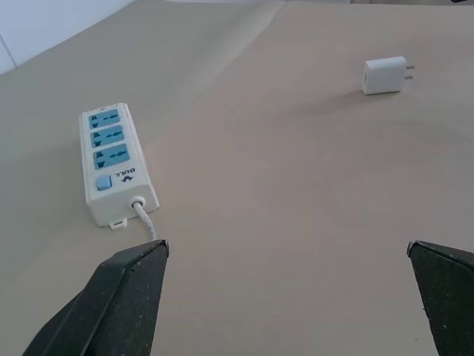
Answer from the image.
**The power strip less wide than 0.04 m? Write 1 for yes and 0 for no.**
0

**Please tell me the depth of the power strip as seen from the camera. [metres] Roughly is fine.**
0.33

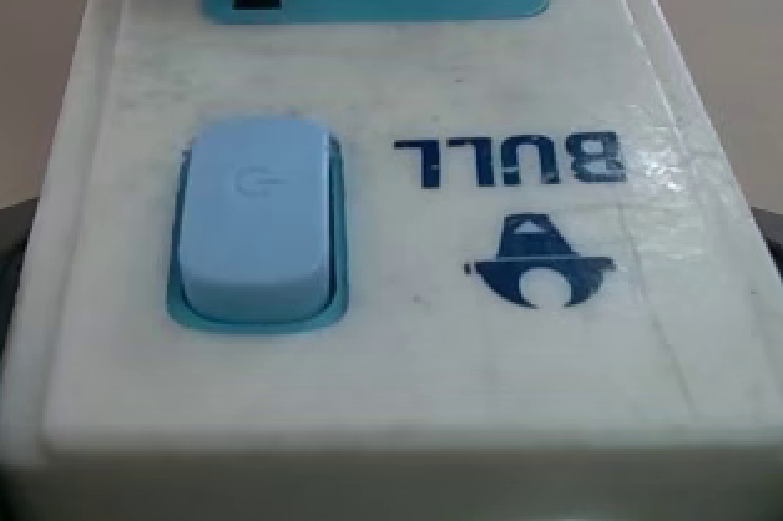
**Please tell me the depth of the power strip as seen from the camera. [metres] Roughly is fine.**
0.08

